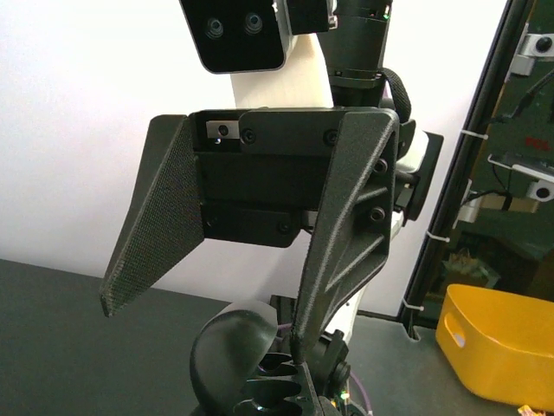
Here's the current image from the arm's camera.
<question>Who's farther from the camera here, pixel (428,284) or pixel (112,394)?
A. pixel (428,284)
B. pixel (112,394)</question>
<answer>A</answer>
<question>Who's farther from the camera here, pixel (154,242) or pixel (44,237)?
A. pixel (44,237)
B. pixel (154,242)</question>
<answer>A</answer>
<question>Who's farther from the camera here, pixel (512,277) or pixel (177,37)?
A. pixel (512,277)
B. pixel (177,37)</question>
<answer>A</answer>
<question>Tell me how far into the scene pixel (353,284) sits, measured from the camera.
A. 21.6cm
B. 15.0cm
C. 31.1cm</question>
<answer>B</answer>
